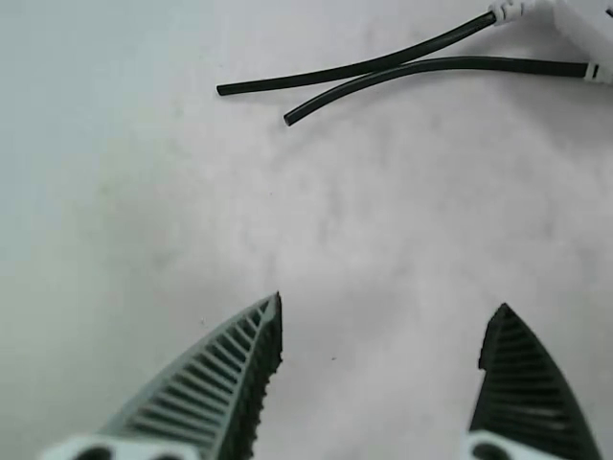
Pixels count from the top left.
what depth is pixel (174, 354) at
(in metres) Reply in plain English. Depth: 0.180 m.
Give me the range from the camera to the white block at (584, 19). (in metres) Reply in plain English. Looks like 0.156 m.
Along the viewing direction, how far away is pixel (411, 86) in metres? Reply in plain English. Roughly 0.188 m.
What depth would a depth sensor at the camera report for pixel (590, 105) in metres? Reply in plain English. It's roughly 0.168 m from the lens.
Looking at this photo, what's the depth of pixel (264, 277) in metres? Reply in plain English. It's roughly 0.180 m from the lens.
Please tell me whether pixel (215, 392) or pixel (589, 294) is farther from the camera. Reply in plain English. Pixel (589, 294), by depth.
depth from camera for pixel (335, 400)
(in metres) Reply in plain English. 0.161 m, roughly.
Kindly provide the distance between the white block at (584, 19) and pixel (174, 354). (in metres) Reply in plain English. Around 0.202 m.
